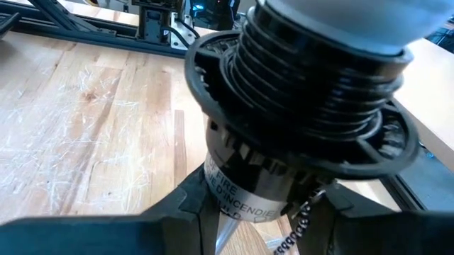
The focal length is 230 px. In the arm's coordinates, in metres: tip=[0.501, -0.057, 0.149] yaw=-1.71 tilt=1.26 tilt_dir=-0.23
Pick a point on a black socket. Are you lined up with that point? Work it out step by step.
Black socket: pixel (298, 121)
Spot straight below the gripper: below the image
Gap right in the image ≈ -0.006 m
Gap up in the image ≈ -0.027 m, after correcting for the viewing angle (in raw pixels, the point is above the landing spot)
Image right, in the arm's axes = (cos(yaw), sin(yaw)) = (cos(-1.71), sin(-1.71)) = (-0.139, -0.990)
Image up, in the arm's axes = (-sin(yaw), cos(yaw)) = (0.990, -0.139)
Move = gap right × image right + gap up × image up = -0.006 × (-0.139, -0.990) + (-0.027) × (0.990, -0.139) = (-0.026, 0.010) m
New position = tip + move = (0.501, -0.057) + (-0.026, 0.010) = (0.475, -0.047) m
Distance to move = √((-0.026)² + 0.010²) = 0.028 m
Lined up (within 0.02 m)? 0.028 ≥ 0.02, so no
